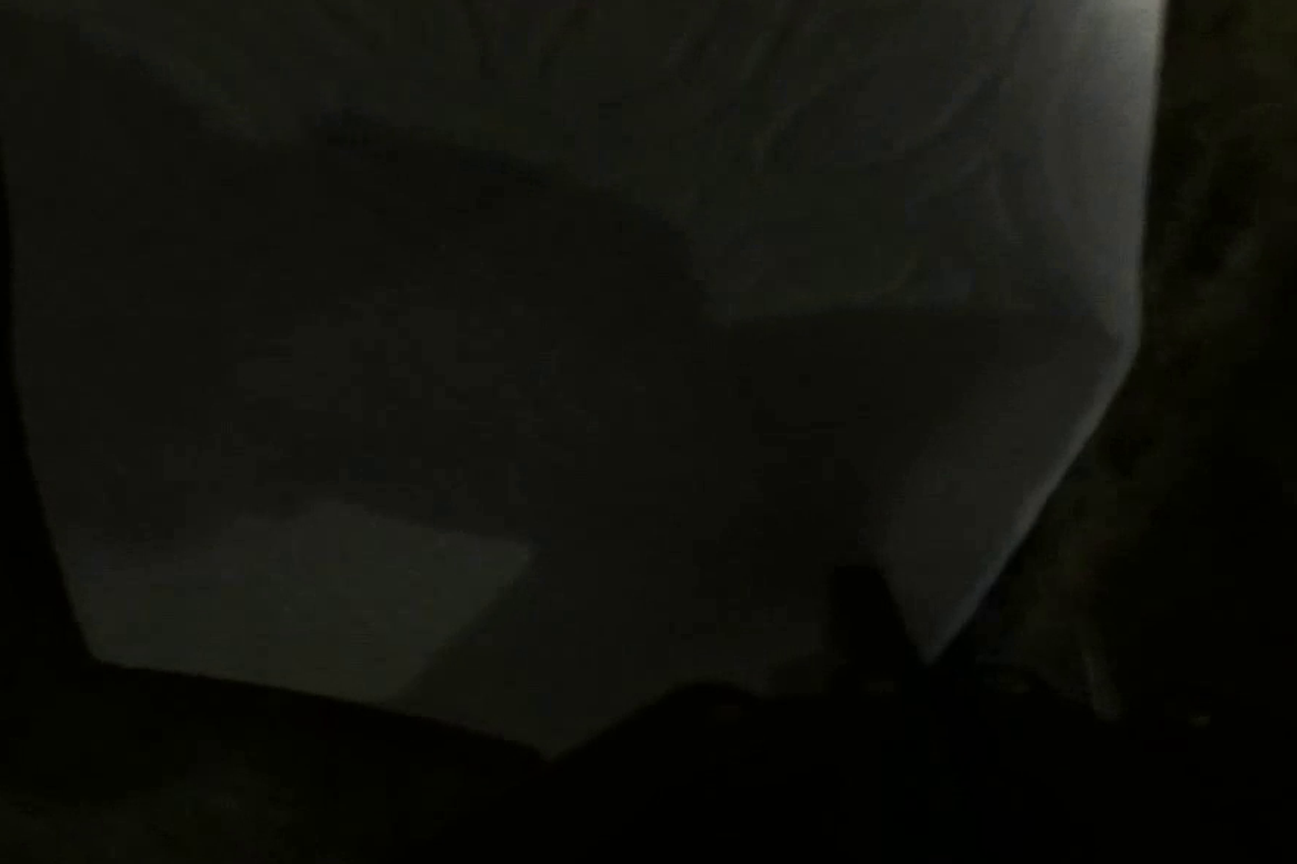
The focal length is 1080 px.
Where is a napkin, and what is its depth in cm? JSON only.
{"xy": [568, 385], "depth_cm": 15.2}
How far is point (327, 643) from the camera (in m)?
0.197
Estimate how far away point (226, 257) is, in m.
0.145
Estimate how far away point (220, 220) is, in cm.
14.2
